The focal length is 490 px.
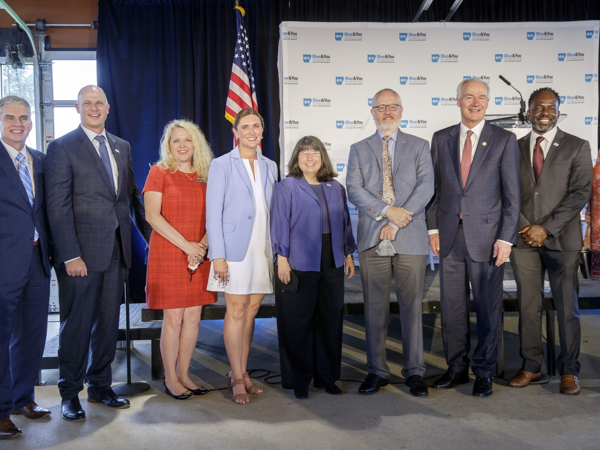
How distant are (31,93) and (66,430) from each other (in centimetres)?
464

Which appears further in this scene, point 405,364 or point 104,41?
point 104,41

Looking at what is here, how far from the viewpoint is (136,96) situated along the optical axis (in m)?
5.69

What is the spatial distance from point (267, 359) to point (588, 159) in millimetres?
2604

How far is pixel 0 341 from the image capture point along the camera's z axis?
2.49 meters

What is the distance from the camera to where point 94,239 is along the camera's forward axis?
2.71 metres

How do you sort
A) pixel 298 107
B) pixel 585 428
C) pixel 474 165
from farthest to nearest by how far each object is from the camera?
pixel 298 107, pixel 474 165, pixel 585 428

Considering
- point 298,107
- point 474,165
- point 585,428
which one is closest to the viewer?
point 585,428

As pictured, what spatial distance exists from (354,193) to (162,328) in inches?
56.7

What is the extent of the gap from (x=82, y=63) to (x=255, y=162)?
4166mm

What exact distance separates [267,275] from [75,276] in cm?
104

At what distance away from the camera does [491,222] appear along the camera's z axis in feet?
9.15

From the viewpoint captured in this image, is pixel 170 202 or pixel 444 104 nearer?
pixel 170 202

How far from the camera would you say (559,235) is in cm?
283

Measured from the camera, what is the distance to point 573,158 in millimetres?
2831

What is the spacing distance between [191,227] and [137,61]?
3.57 m

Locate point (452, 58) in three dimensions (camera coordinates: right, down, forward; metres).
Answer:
(1.71, -1.87, 5.43)

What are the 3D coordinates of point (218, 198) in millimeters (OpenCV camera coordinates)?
(-460, -149, 2780)

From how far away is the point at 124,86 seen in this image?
567cm

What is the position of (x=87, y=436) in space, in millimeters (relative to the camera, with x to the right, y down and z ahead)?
(-1045, 1044, 2444)

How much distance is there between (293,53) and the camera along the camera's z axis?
5.36m

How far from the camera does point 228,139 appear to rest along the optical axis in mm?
5726
